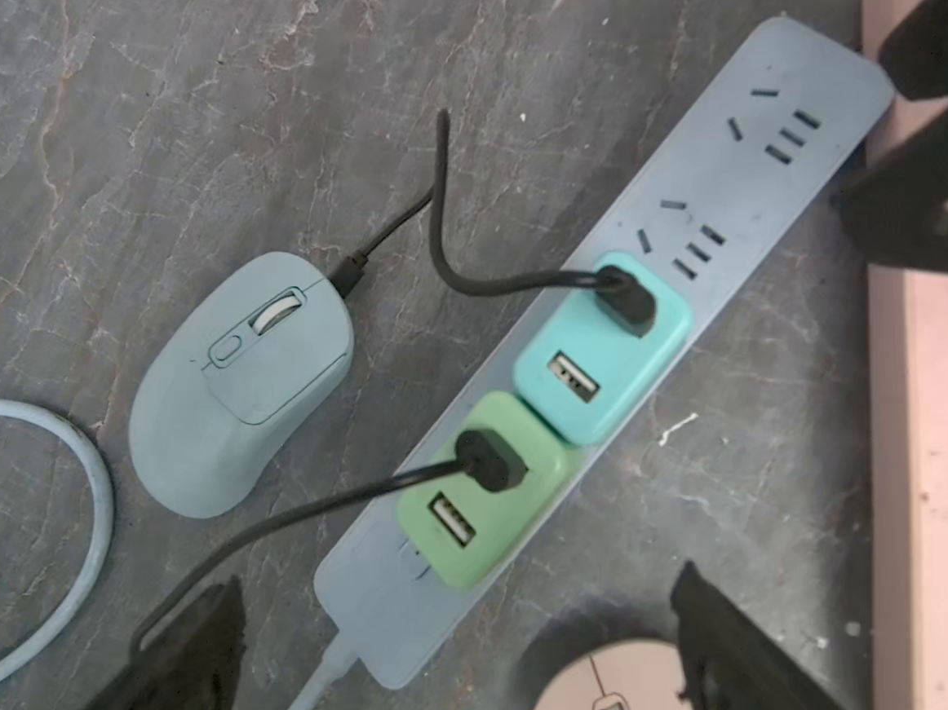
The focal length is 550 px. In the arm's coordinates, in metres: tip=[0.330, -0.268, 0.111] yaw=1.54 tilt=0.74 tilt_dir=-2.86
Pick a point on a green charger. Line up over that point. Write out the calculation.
Green charger: at (463, 525)
Where the gripper would land: (492, 566)
Gap right in the image: about -0.007 m
Gap up in the image: about 0.008 m
Image right, in the arm's axes = (cos(yaw), sin(yaw)) = (cos(1.54), sin(1.54)) = (0.031, 1.000)
Image up, in the arm's axes = (-sin(yaw), cos(yaw)) = (-1.000, 0.031)
Move = gap right * image right + gap up * image up = -0.007 * (0.031, 1.000) + 0.008 * (-1.000, 0.031) = (-0.008, -0.007) m
Goal = tip + move = (0.330, -0.268) + (-0.008, -0.007) = (0.322, -0.275) m
Distance to move = sqrt((-0.008)^2 + (-0.007)^2) = 0.011 m
Lined up before moving (within 0.02 m)? 0.011 < 0.02, so yes
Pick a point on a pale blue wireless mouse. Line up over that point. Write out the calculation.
Pale blue wireless mouse: at (257, 355)
Where the gripper would land: (492, 566)
Gap right in the image: about -0.094 m
Gap up in the image: about 0.052 m
Image right, in the arm's axes = (cos(yaw), sin(yaw)) = (cos(1.54), sin(1.54)) = (0.031, 1.000)
Image up, in the arm's axes = (-sin(yaw), cos(yaw)) = (-1.000, 0.031)
Move = gap right * image right + gap up * image up = -0.094 * (0.031, 1.000) + 0.052 * (-1.000, 0.031) = (-0.055, -0.092) m
Goal = tip + move = (0.330, -0.268) + (-0.055, -0.092) = (0.275, -0.360) m
Distance to move = sqrt((-0.055)^2 + (-0.092)^2) = 0.107 m
Lined up before moving (within 0.02 m)? 0.107 >= 0.02, so no
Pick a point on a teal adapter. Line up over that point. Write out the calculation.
Teal adapter: at (588, 368)
Where the gripper would land: (492, 566)
Gap right in the image: about 0.023 m
Gap up in the image: about 0.041 m
Image right, in the arm's axes = (cos(yaw), sin(yaw)) = (cos(1.54), sin(1.54)) = (0.031, 1.000)
Image up, in the arm's axes = (-sin(yaw), cos(yaw)) = (-1.000, 0.031)
Move = gap right * image right + gap up * image up = 0.023 * (0.031, 1.000) + 0.041 * (-1.000, 0.031) = (-0.040, 0.024) m
Goal = tip + move = (0.330, -0.268) + (-0.040, 0.024) = (0.290, -0.244) m
Distance to move = sqrt((-0.040)^2 + 0.024^2) = 0.047 m
Lined up before moving (within 0.02 m)? 0.047 >= 0.02, so no
